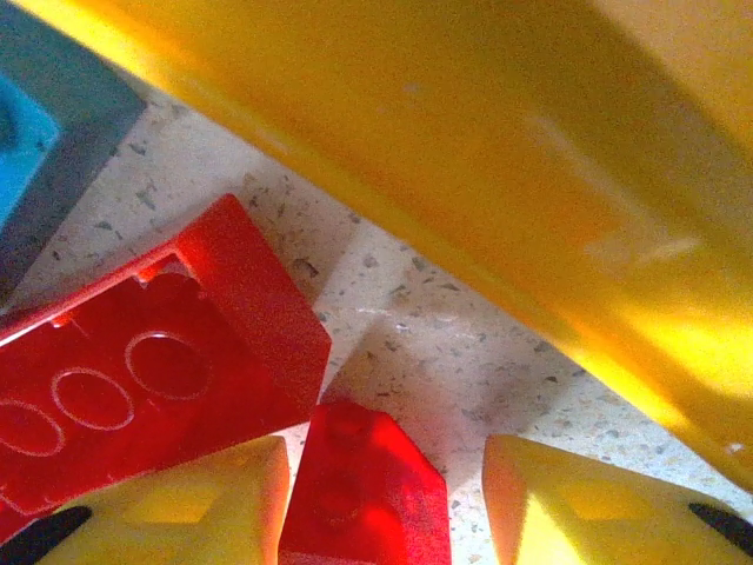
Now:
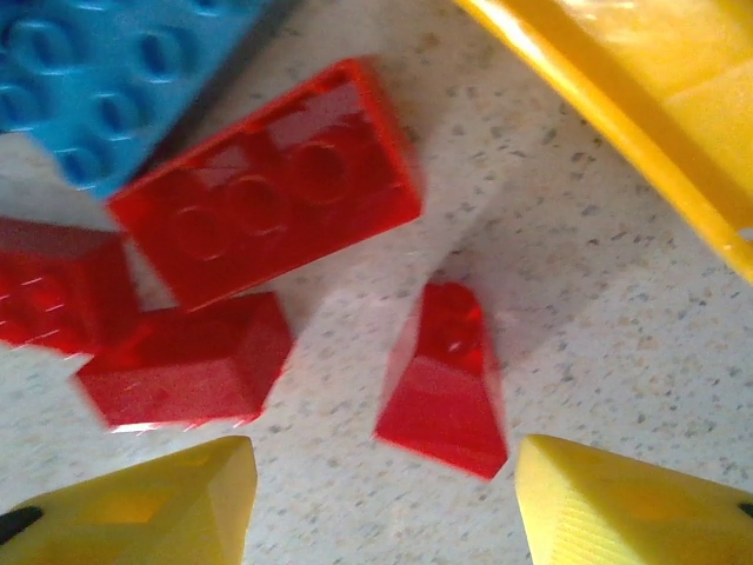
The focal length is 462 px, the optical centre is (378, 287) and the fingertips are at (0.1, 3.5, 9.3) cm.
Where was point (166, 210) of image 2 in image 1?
out of view
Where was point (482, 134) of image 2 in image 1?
[401, 267]
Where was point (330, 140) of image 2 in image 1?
[170, 330]
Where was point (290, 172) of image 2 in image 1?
[125, 367]
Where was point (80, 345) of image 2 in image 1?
out of view
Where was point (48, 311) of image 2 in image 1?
out of view
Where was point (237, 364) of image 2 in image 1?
out of view
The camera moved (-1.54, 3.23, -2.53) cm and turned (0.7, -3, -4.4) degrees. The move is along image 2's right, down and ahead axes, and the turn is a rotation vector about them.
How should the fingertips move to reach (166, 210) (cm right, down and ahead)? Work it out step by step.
Match in image 1: out of view, so can't triangulate
Estimated depth ≈ 10.1 cm
Right of the camera = (x - centre x) × depth / focal length = (166 - 378) × 10.1 / 462 = -4.6 cm
Down from the camera = (y - centre y) × depth / focal length = (210 - 287) × 10.1 / 462 = -1.7 cm
From the fingertips = (right, down, depth) - fingertips = (-4.6, -1.7, 10.1) - (0.1, 3.5, 9.3) = (-4.7, -5.2, 0.8) cm
If I closed now, would that point be between the fingertips? no
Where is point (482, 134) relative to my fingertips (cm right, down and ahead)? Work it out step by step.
Match in image 1: (401, 267)
Lens distortion: small
Corrected for the turn = (401, 267) rotated by (-0.7, 3, 4.4) degrees = (427, 275)
Parallax in y = 275 - 134 = 141 px
Pixels from centre = 275 - 287 = -12 px
Depth = (focal length × move down - pixels from centre × move ahead) / parallax = (462 × 3.23 - (-12) × (-2.53)) / 141 = (1492.26 - 30.36) / 141 = 1461.9 / 141 = 10.4 cm
Right of the camera = (x - centre x) × depth / focal length = (482 - 378) × 10.4 / 462 = 2.3 cm
Down from the camera = (y - centre y) × depth / focal length = (134 - 287) × 10.4 / 462 = -3.4 cm
From the fingertips = (right, down, depth) - fingertips = (2.3, -3.4, 10.4) - (0.1, 3.5, 9.3) = (2.2, -6.9, 1.1) cm
If I closed now, would that point be between the fingertips? no
